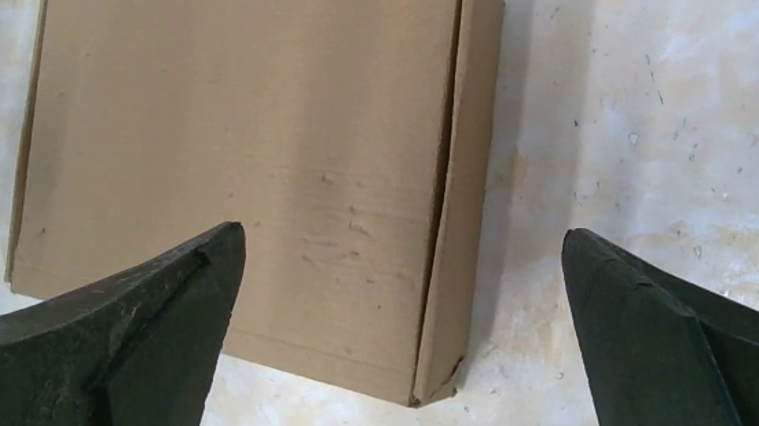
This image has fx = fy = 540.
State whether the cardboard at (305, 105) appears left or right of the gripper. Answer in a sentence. Compared with the jaws, the cardboard at (305, 105) is off to the left.
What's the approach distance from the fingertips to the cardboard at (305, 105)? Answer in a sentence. Looking down the gripper's axis, the fingertips are behind the cardboard at (305, 105) by 0.096 m.
